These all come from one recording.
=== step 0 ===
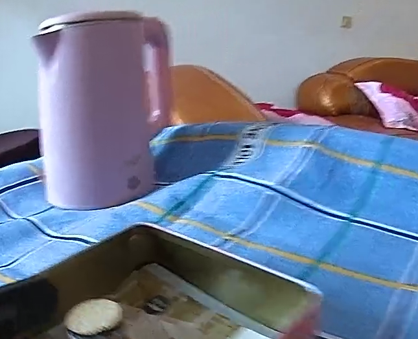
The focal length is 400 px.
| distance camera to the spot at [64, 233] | 38.0 cm. |
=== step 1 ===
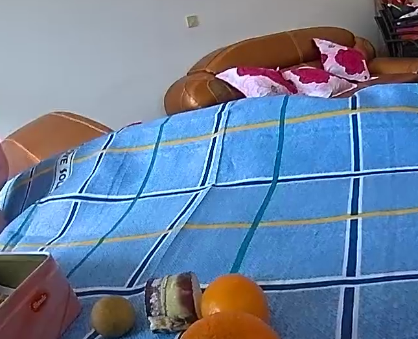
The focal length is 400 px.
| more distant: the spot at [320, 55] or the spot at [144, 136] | The spot at [320, 55]. |
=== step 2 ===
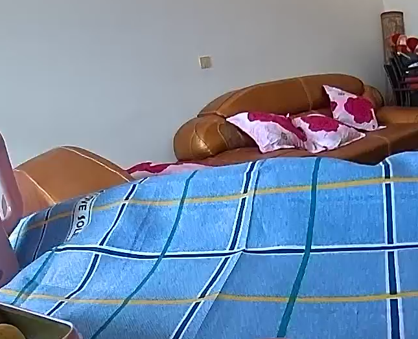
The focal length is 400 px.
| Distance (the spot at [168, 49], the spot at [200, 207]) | 246.0 cm. |
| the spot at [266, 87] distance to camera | 293.4 cm. |
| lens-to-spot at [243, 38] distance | 307.0 cm. |
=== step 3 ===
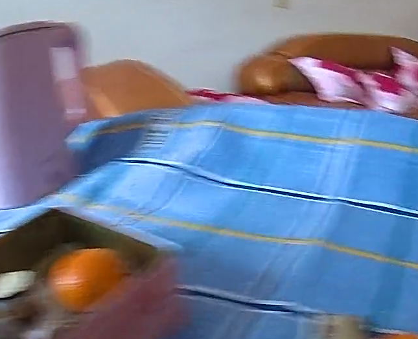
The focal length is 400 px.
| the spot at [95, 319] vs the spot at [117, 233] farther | The spot at [117, 233]. |
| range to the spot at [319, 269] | 26.5 cm. |
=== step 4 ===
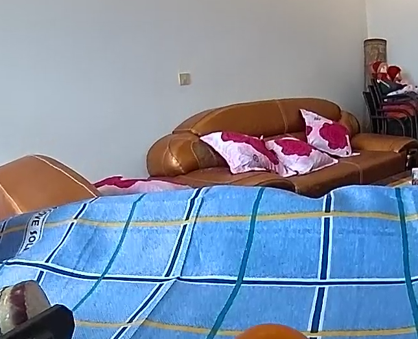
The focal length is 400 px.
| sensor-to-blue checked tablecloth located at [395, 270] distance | 33.0 cm. |
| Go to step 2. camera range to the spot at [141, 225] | 46.2 cm. |
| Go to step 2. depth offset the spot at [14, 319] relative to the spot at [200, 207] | -15.5 cm. |
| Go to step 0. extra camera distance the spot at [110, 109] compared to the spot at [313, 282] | 14.8 cm. |
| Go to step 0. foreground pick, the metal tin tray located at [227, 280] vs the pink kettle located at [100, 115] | The metal tin tray. |
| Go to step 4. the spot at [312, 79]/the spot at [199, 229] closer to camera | The spot at [199, 229]. |
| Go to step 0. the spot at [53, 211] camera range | 43.6 cm. |
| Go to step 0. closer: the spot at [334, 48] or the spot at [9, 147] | The spot at [9, 147]. |
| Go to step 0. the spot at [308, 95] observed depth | 247.9 cm. |
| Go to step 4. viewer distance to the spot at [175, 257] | 41.2 cm. |
